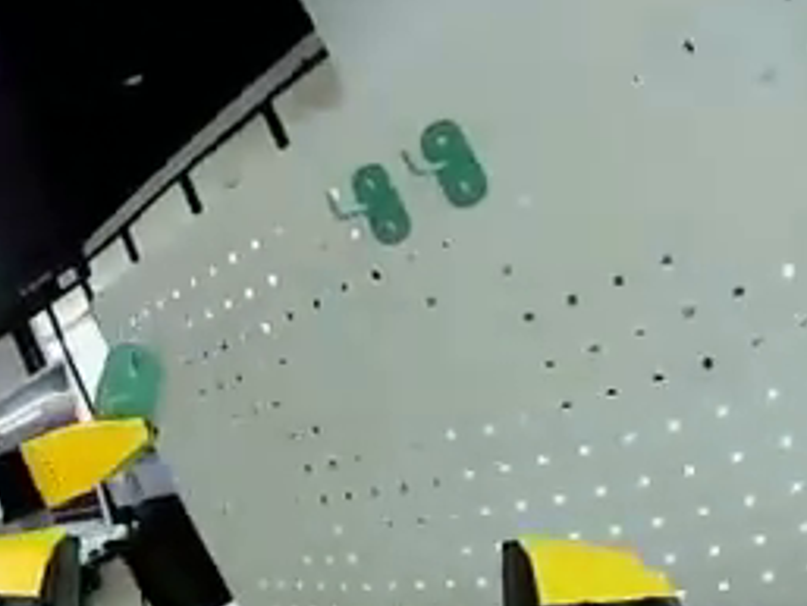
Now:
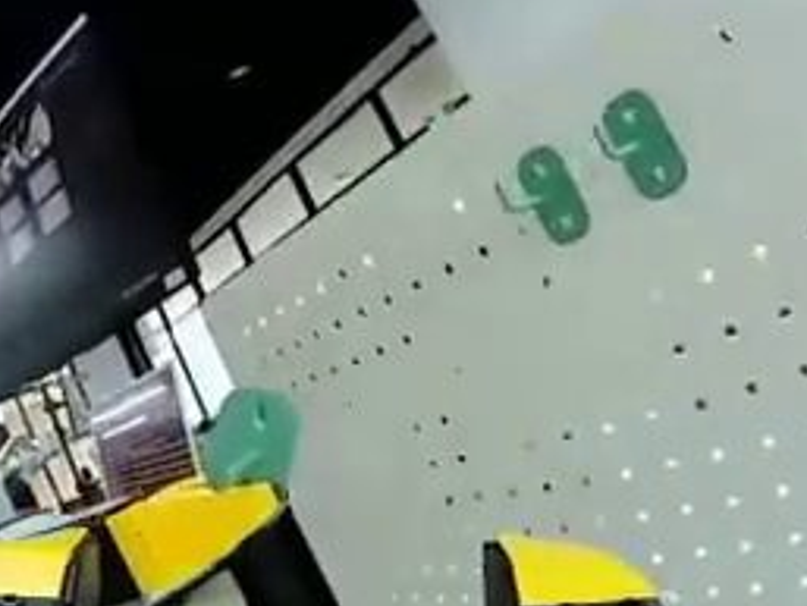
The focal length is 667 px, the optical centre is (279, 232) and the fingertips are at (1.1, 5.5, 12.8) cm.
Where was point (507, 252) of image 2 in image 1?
[348, 252]
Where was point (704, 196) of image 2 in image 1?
[550, 207]
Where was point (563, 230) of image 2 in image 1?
[388, 233]
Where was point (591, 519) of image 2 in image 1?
[476, 508]
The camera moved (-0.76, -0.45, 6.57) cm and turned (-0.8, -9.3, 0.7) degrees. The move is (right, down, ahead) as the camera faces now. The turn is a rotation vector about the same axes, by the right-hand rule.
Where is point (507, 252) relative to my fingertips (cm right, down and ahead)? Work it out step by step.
Match in image 1: (348, 252)
Lens distortion: too large to triangulate
Estimated depth ≈ 30.5 cm
Right of the camera ≈ 10.9 cm
Down from the camera ≈ 1.0 cm
From the fingertips = (right, down, depth) - fingertips = (10.9, 1.0, 30.5) - (1.1, 5.5, 12.8) = (9.8, -4.5, 17.7) cm
Between the fingers? no
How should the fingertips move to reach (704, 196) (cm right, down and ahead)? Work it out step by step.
Match in image 1: (550, 207)
Lens distortion: too large to triangulate
Estimated depth ≈ 22.2 cm
Right of the camera ≈ 16.6 cm
Down from the camera ≈ -1.4 cm
From the fingertips = (right, down, depth) - fingertips = (16.6, -1.4, 22.2) - (1.1, 5.5, 12.8) = (15.5, -6.9, 9.4) cm
Between the fingers? no
